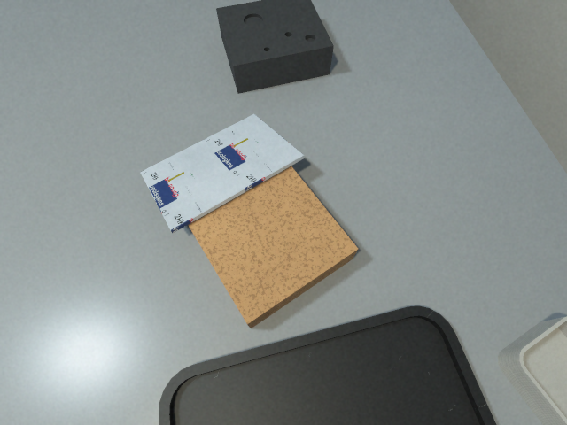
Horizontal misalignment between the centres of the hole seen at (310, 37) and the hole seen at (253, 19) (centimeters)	6.8 cm
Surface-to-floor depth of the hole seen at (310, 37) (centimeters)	0.4 cm
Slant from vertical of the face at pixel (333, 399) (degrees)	90°
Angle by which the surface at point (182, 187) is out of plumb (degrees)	72°
